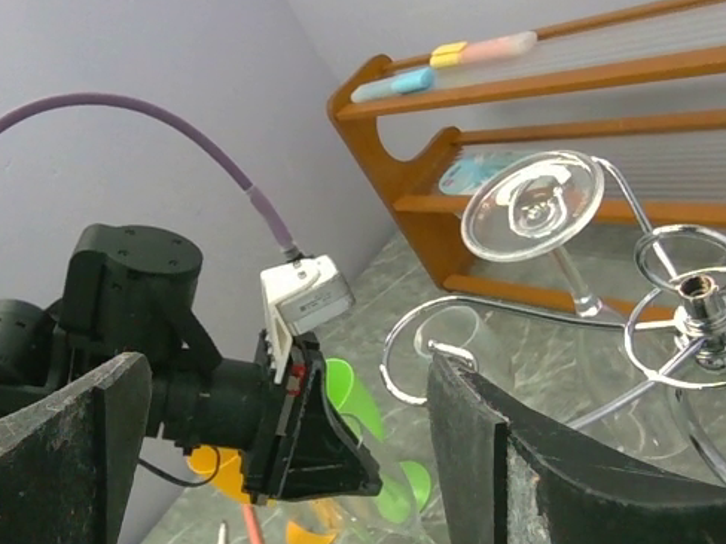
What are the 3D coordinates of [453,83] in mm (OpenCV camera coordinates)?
(83, -176, 618)

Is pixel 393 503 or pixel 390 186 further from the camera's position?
pixel 390 186

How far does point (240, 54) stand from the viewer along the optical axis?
2.937 feet

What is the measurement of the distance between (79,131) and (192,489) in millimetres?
485

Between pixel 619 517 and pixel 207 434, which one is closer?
pixel 619 517

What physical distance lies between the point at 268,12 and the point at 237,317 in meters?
0.437

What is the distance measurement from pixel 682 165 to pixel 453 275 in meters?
0.321

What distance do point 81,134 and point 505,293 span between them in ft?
1.807

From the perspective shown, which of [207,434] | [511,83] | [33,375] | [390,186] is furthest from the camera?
[390,186]

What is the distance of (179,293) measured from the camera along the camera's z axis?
345mm

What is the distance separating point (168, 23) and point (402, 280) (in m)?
0.475

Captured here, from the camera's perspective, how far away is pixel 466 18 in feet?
2.563

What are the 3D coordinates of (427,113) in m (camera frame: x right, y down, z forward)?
(0.084, -0.209, 0.872)

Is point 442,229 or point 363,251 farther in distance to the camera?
point 363,251

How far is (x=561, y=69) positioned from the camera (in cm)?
53.0

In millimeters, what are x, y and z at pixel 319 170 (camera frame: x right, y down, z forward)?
(-69, -155, 992)

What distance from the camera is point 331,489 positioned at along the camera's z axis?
431 mm

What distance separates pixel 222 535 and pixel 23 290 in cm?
37.3

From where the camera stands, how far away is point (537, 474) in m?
0.080

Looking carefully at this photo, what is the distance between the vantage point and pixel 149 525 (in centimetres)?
83.8

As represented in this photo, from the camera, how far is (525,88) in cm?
53.1

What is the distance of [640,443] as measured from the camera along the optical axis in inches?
22.71

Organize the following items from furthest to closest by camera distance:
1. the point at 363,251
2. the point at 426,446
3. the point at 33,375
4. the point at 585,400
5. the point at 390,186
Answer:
the point at 363,251 → the point at 390,186 → the point at 426,446 → the point at 585,400 → the point at 33,375
